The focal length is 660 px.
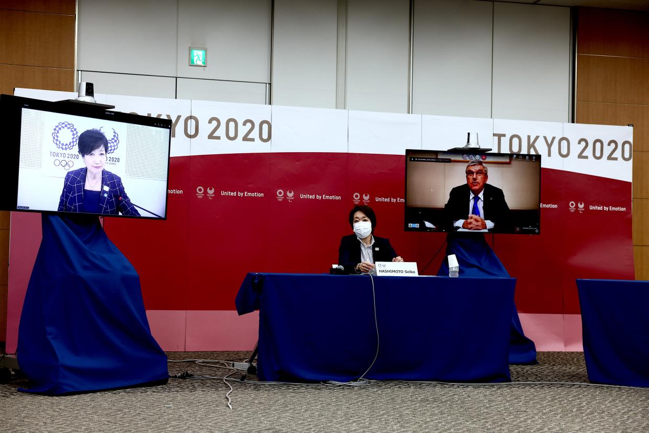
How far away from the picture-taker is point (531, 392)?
3936mm

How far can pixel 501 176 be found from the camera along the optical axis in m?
5.58

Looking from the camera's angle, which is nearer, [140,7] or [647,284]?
[647,284]

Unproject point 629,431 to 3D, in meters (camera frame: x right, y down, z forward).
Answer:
(1.39, 0.98, 3.02)

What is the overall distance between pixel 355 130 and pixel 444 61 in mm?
1739

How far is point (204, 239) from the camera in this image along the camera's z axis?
5695 millimetres

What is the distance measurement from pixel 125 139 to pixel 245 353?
2287 mm

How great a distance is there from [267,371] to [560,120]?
15.6 feet

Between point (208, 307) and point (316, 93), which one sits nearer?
point (208, 307)

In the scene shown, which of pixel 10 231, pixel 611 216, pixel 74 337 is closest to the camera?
pixel 74 337

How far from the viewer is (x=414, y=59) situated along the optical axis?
7051 millimetres

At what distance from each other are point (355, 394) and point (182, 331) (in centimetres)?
232

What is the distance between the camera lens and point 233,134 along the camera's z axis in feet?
18.9

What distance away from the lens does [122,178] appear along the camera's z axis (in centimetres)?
402

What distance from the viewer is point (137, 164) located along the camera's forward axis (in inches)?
161

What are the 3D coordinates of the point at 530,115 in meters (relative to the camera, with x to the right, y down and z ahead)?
(2.23, -1.09, 7.20)

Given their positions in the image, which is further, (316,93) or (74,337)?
(316,93)

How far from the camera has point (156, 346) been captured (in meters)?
4.00

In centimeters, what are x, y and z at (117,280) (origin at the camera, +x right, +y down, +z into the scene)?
(-121, 37, 389)

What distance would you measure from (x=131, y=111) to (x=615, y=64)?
525 cm

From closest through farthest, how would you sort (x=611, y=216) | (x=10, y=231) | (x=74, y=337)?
(x=74, y=337) < (x=10, y=231) < (x=611, y=216)

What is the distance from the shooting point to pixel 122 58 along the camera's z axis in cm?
653

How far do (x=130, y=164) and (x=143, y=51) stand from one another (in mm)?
2910
